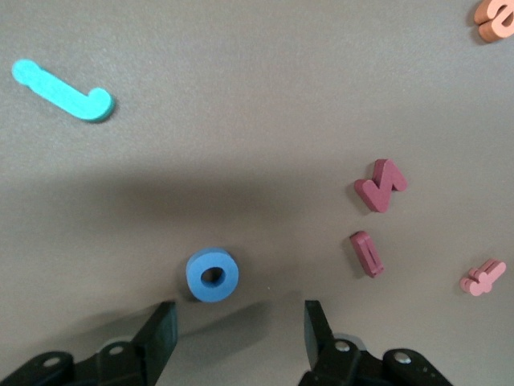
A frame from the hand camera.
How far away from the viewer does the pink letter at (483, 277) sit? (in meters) 0.206 meters
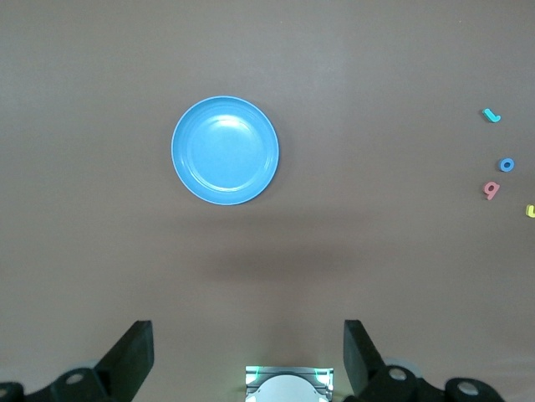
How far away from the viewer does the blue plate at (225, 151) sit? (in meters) 0.610 meters
